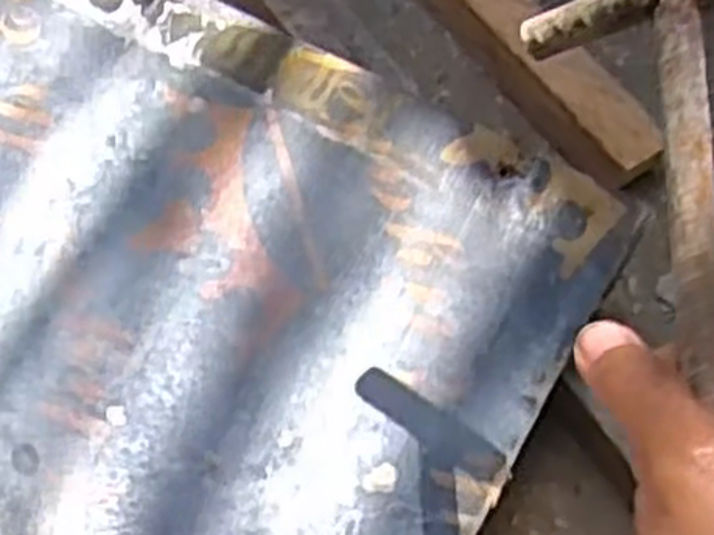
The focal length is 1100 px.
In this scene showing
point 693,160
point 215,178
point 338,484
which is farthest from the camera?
point 215,178

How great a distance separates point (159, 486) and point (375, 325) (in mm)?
133

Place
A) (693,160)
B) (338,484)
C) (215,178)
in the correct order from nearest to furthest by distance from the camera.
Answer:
(693,160), (338,484), (215,178)

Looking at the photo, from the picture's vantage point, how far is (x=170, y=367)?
55.8cm

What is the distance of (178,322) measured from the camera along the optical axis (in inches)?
22.42

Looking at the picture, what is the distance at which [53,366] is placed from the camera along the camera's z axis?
0.56m

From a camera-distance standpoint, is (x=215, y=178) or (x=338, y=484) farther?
(x=215, y=178)

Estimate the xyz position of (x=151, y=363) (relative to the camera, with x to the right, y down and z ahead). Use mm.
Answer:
(-104, 48, 561)

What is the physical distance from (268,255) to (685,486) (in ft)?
1.07

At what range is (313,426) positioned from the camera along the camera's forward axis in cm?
54.3

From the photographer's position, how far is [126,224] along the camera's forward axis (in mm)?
594

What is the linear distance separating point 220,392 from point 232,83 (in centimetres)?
18.3

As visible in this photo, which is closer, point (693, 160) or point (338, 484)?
point (693, 160)

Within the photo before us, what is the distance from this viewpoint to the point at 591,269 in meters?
0.57

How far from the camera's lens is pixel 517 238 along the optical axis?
22.94 inches

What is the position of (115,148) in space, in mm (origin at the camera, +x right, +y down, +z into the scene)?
(-134, -66, 612)

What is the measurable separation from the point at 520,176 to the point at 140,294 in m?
0.21

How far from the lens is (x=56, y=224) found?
1.950 feet

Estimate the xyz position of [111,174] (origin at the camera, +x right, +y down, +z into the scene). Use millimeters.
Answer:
(-135, -51, 606)

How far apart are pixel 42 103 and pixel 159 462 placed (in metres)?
0.22

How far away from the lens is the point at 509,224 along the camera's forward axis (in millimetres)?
585

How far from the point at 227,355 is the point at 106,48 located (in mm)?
205

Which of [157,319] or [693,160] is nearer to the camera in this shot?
[693,160]
